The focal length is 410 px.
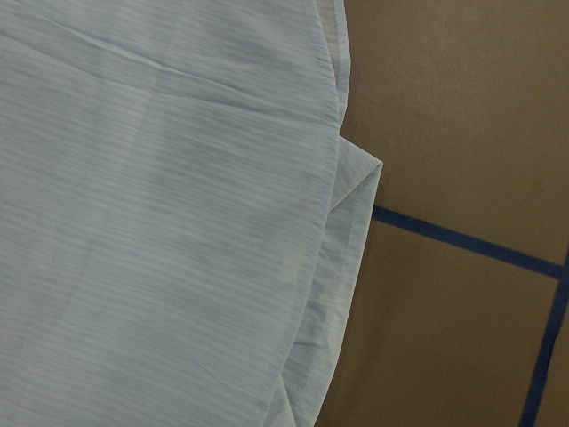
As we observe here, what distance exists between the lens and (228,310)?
279 millimetres

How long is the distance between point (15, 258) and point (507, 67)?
0.375 m

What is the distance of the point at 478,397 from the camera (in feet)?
0.904

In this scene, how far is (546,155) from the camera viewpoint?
0.292 metres

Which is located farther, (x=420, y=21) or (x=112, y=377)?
(x=420, y=21)

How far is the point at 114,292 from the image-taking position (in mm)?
282

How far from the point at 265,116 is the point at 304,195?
0.064 m

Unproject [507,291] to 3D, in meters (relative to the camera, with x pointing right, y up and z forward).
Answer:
(0.153, -0.055, 0.283)

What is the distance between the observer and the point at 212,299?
28.0 cm

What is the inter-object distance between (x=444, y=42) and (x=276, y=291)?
0.711ft

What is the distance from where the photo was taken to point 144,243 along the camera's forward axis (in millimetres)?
284

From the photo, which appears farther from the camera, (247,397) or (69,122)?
(69,122)

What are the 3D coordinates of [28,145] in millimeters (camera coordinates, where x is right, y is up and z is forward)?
(-183, 47, 292)

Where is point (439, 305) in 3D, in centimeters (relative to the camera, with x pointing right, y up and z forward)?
(10.6, -6.4, 28.2)

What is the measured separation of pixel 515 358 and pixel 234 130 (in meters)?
0.249

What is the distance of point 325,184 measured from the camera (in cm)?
28.2

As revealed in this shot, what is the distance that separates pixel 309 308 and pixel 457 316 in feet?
0.333

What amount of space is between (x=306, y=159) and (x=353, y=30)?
0.336 ft

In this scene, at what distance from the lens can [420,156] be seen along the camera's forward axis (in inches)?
11.51

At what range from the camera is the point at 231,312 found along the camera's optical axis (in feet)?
0.916
